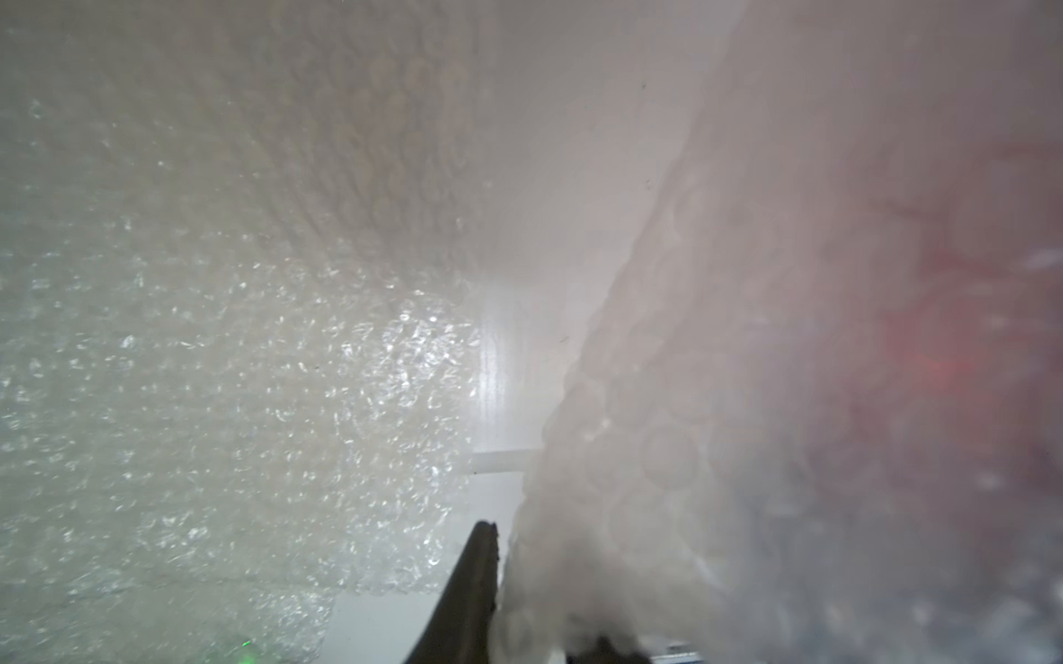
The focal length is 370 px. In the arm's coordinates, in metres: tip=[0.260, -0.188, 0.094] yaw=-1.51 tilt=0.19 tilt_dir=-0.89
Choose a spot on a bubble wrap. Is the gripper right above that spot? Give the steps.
Bubble wrap: at (241, 181)
Going straight down, the gripper lands at: (503, 386)
Gap right in the picture ≈ -0.086 m
Gap up in the picture ≈ 0.081 m
Picture right, in the arm's axes = (cos(yaw), sin(yaw)) = (cos(-1.51), sin(-1.51)) = (0.061, -0.998)
Picture up, in the arm's axes = (-sin(yaw), cos(yaw)) = (0.998, 0.061)
Move = gap right · picture right + gap up · picture up = -0.086 · (0.061, -0.998) + 0.081 · (0.998, 0.061) = (0.076, 0.091) m
New position = tip + move = (0.260, -0.188) + (0.076, 0.091) = (0.336, -0.097) m
Length of the move = √(0.076² + 0.091²) = 0.119 m
Lined up (within 0.02 m)? 0.119 ≥ 0.02, so no
